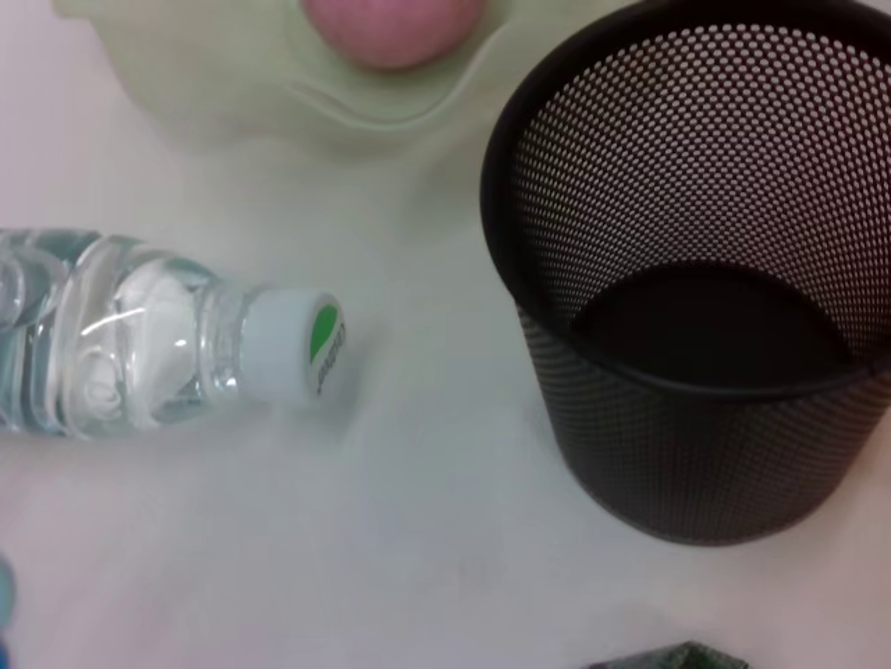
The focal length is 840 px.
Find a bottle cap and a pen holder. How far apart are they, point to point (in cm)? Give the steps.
Bottle cap: at (301, 343), depth ≈ 21.9 cm
Pen holder: at (695, 349), depth ≈ 23.5 cm
Offset in the image plane ≈ 10.7 cm
Depth offset = 23.5 - 21.9 = 1.6 cm
Straight-line distance = sqrt(offset in the image plane^2 + depth offset^2) = sqrt(10.7^2 + 1.6^2) = 10.8 cm
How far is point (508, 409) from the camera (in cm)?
24.3
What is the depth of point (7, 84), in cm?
36.0
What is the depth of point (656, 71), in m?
0.176
